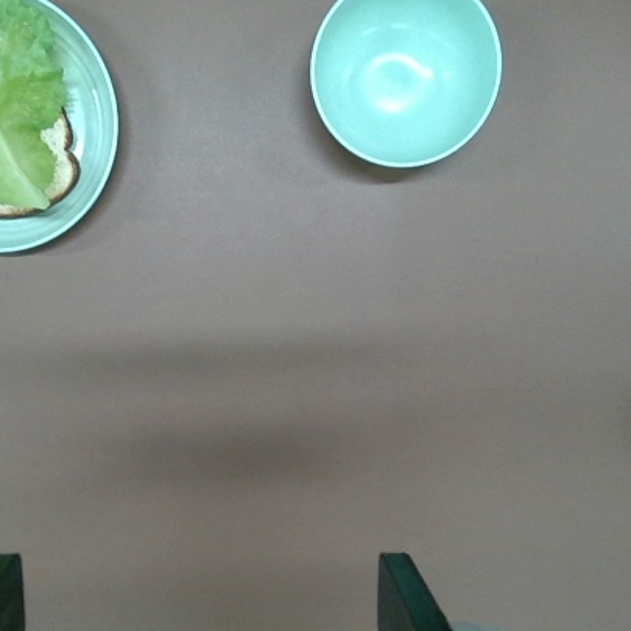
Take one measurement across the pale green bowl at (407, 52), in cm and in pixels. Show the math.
True span ≈ 13.6 cm
Opposite edges: (338, 0), (473, 135)
Span in the image = √((473 − 338)² + (135 − 0)²) = 191 px
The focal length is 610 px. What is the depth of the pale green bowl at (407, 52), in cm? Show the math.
Distance from the camera = focal length × true span / span in the image = 610 × 13.6 / 191 = 43.4 cm
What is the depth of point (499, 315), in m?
0.507
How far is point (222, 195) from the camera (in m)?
0.492
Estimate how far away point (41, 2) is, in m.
0.446
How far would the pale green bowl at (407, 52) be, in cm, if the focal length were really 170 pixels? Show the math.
Distance from the camera = focal length × true span / span in the image = 170 × 13.6 / 191 = 12.1 cm
